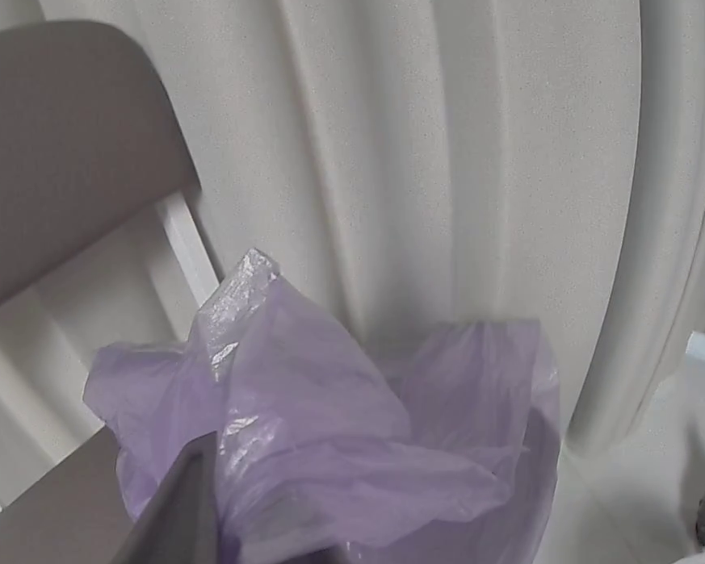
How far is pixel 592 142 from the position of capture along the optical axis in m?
0.397

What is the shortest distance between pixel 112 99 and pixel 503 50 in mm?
380

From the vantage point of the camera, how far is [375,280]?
44.7cm

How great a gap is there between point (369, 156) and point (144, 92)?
0.225m

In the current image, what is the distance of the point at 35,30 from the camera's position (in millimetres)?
248

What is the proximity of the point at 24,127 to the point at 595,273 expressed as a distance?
59.4 cm

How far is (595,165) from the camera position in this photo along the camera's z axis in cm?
40.9

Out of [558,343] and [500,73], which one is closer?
[500,73]

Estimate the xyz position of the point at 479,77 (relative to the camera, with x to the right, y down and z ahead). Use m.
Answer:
(0.120, -0.174, 0.353)

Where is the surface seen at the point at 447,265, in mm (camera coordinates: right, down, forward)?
(81, -13, 368)

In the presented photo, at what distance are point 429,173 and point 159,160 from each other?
0.256 meters

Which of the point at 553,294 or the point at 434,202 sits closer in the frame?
the point at 434,202

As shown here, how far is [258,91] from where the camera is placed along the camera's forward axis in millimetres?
336

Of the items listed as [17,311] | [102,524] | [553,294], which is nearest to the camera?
[102,524]

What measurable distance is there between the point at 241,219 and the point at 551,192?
1.078 ft

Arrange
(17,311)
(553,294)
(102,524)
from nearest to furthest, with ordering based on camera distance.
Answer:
(102,524) → (17,311) → (553,294)

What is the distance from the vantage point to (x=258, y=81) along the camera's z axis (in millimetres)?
332

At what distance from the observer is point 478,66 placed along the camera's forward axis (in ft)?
1.146

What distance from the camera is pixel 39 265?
0.291 metres

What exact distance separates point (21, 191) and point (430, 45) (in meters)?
0.335

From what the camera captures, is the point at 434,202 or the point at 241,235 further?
the point at 241,235

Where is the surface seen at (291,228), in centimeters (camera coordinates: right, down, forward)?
(-5.9, -5.2, 41.4)

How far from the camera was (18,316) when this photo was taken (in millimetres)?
356
